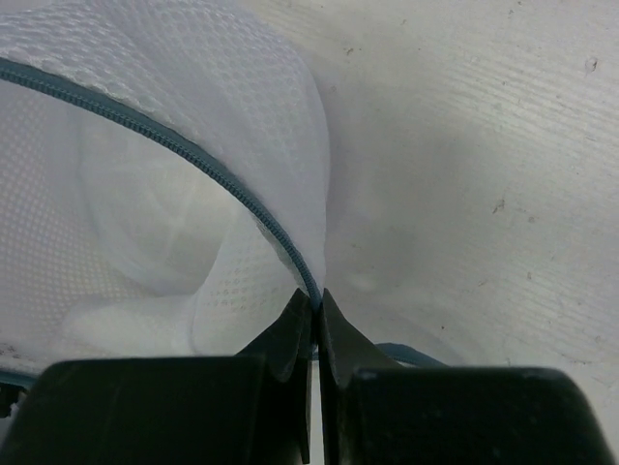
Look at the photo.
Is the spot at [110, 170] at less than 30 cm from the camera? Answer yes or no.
Yes
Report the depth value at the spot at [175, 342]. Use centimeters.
18.1 cm or so.
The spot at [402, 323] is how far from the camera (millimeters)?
204 mm.
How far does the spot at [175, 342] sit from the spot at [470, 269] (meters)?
Roughly 0.147 m.
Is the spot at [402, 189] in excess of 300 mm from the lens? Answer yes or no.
No
